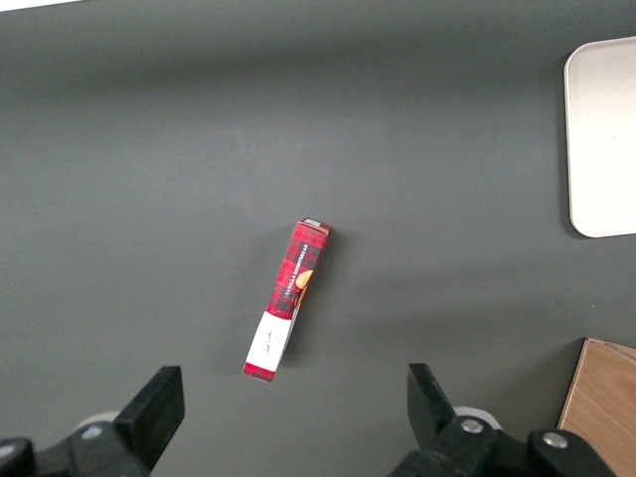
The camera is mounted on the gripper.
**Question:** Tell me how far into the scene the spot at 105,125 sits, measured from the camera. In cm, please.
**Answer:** roughly 56 cm

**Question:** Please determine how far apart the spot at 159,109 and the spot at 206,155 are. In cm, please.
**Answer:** roughly 9 cm

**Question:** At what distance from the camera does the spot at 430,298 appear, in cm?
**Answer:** roughly 57 cm

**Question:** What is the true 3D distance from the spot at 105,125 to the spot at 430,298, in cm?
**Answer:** roughly 54 cm

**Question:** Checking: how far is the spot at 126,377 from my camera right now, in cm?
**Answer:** roughly 60 cm

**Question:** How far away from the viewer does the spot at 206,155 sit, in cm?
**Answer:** roughly 56 cm

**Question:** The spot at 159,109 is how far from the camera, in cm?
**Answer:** roughly 55 cm

